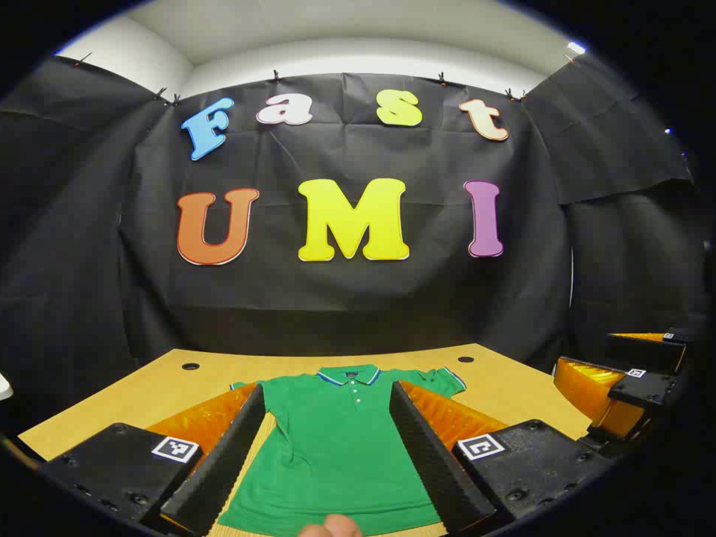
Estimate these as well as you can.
viewer distance to pixel (514, 179): 0.773 m
straight-line distance pixel (363, 263) to pixel (501, 196): 0.646 m
pixel (359, 257) camera distance: 0.786 m
camera depth of pixel (325, 151): 0.766 m
